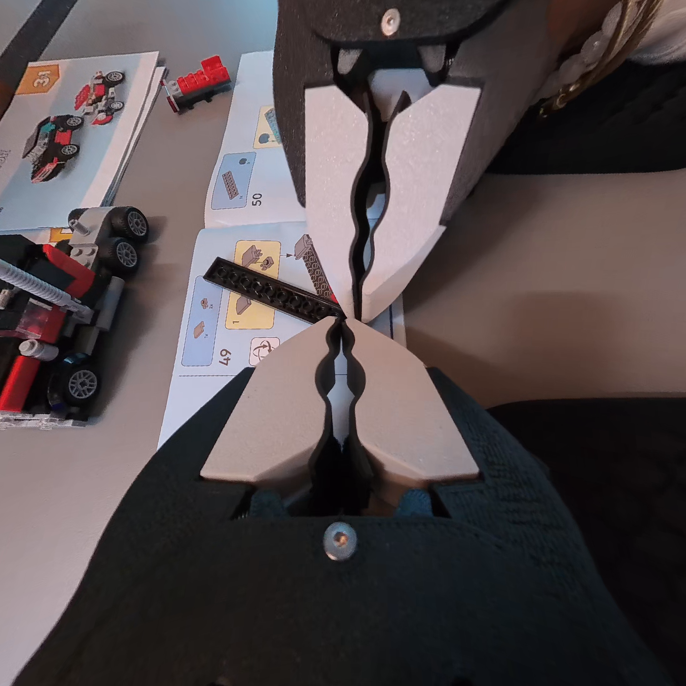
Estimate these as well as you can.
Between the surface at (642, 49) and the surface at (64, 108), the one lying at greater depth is the surface at (64, 108).
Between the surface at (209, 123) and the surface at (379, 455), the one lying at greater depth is the surface at (209, 123).
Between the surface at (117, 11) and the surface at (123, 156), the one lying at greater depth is the surface at (117, 11).
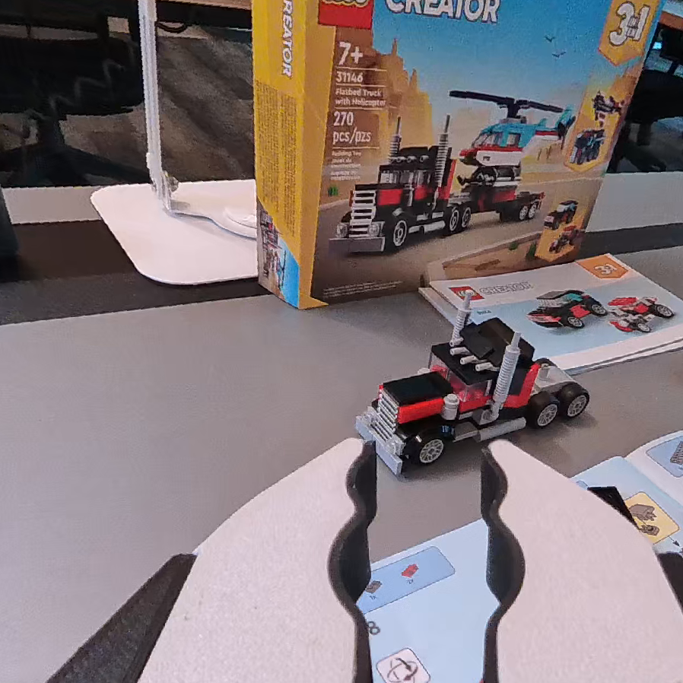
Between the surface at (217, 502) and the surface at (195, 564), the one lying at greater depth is the surface at (217, 502).
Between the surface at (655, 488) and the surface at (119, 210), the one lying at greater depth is the surface at (119, 210).
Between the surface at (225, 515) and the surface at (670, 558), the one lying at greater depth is the surface at (225, 515).
